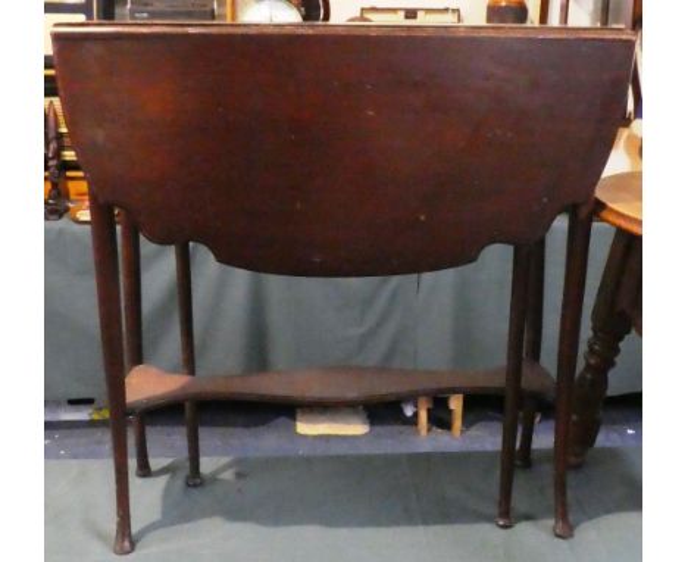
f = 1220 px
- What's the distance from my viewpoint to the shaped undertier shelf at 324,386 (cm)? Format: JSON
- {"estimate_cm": 171.5}
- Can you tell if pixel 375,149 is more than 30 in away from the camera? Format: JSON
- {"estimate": true}
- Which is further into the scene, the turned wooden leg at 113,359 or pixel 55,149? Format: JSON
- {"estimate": "pixel 55,149"}
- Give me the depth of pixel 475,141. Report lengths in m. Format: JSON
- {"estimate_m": 1.437}
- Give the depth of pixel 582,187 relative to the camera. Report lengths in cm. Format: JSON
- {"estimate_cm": 150.4}
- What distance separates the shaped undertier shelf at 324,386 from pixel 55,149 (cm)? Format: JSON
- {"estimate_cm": 71.1}
